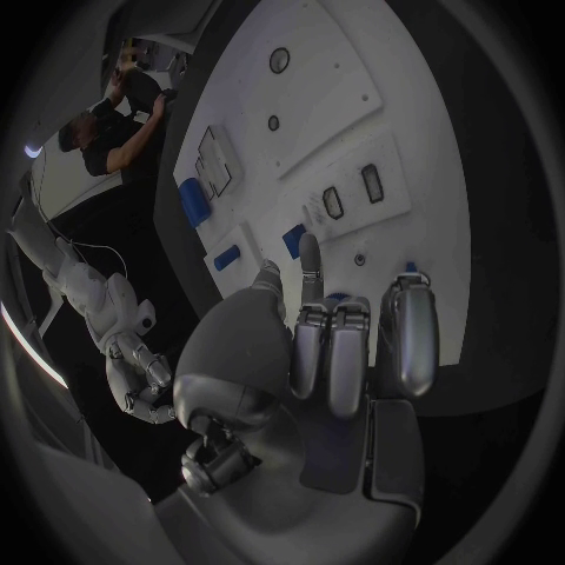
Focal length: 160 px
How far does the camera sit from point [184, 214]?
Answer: 31.3 cm
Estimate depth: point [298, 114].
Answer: 11.1 cm
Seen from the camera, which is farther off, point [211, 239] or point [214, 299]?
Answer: point [214, 299]
